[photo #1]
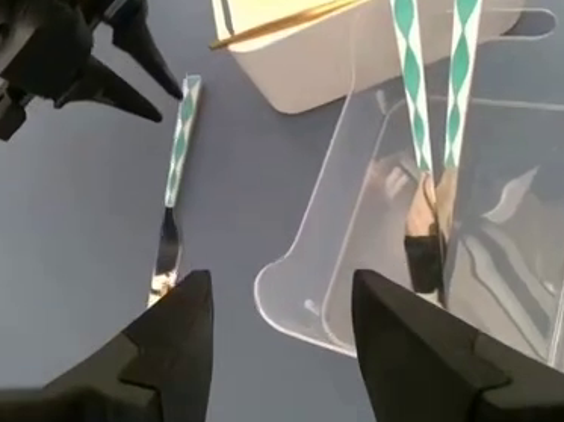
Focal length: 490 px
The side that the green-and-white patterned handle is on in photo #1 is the left.
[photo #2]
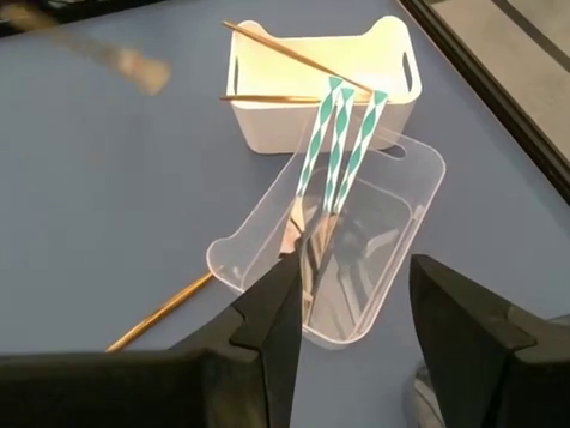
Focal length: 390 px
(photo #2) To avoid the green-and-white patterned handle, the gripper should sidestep left.
